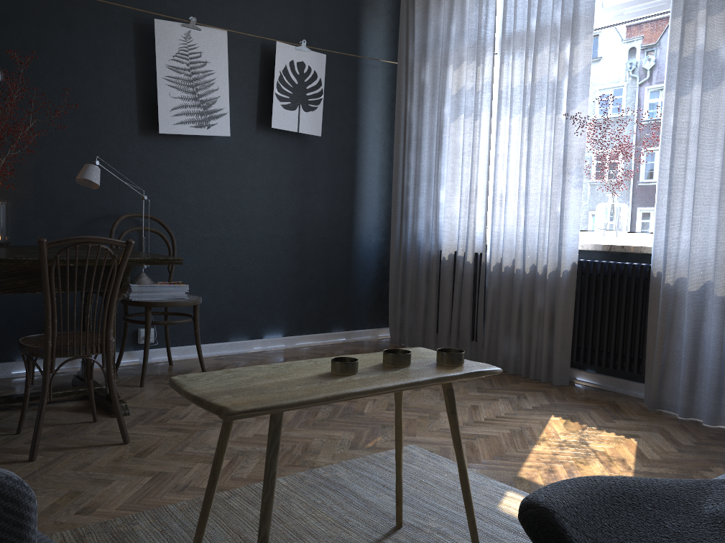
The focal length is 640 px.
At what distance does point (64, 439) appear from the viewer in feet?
8.28

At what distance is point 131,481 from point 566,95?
3.02m

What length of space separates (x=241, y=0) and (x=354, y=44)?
0.94m

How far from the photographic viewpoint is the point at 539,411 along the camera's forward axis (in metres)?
3.16

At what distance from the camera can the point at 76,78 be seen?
11.8ft

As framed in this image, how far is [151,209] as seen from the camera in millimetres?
3920

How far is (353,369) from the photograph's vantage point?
1455 mm

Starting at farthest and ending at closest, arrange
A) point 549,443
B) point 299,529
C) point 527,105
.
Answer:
1. point 527,105
2. point 549,443
3. point 299,529

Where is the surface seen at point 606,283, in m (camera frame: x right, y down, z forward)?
(1.36, 0.07, 3.56)

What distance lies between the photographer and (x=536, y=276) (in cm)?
380

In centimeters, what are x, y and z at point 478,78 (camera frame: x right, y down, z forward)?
(75, -125, 416)

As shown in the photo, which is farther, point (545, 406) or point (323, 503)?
point (545, 406)

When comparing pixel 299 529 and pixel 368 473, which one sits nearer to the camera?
pixel 299 529

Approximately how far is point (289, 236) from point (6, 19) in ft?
6.86

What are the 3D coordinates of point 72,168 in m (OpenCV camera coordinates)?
(-1.64, -0.58, 3.62)

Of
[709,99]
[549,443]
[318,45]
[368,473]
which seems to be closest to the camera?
[368,473]

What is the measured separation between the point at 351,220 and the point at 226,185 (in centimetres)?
106

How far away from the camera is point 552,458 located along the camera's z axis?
2.50 meters

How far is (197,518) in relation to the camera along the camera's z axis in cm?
189

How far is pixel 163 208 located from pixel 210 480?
2.82 metres

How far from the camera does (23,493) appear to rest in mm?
788

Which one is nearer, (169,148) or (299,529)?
(299,529)

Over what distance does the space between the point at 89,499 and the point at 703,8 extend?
3.37m
